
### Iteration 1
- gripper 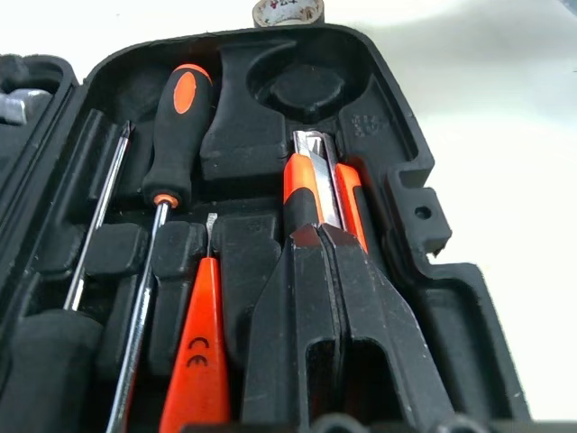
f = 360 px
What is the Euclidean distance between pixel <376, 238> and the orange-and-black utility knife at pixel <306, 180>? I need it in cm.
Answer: 3.0
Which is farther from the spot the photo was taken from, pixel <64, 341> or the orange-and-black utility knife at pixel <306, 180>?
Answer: orange-and-black utility knife at pixel <306, 180>
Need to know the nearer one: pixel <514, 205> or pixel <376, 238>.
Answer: pixel <376, 238>

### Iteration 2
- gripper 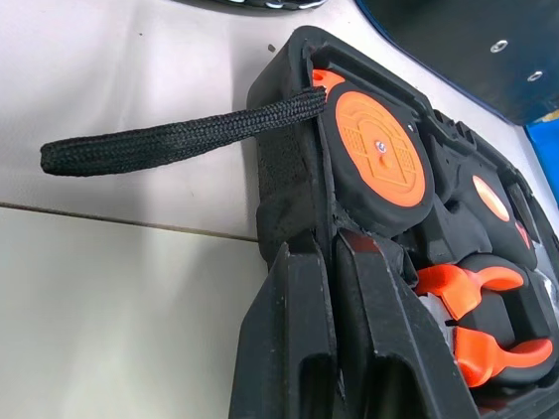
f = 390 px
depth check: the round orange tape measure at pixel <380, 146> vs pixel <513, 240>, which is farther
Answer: pixel <513, 240>

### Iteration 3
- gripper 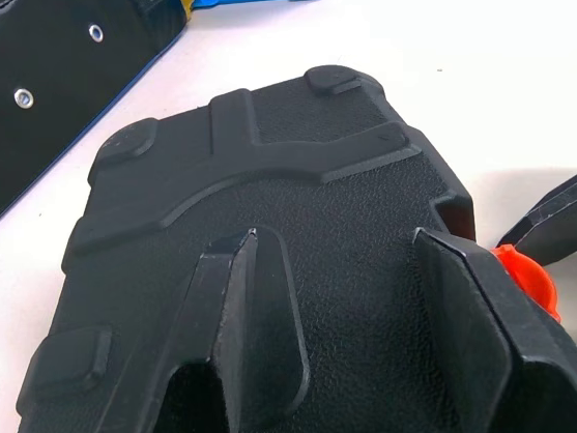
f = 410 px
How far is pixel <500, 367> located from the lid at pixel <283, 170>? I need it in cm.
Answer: 8.4
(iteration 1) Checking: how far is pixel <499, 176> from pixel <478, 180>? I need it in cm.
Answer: 0.9
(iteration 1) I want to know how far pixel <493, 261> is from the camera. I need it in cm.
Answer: 12.6
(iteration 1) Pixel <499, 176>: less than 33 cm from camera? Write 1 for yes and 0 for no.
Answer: 1
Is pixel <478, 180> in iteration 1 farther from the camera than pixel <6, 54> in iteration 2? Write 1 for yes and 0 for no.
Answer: 1
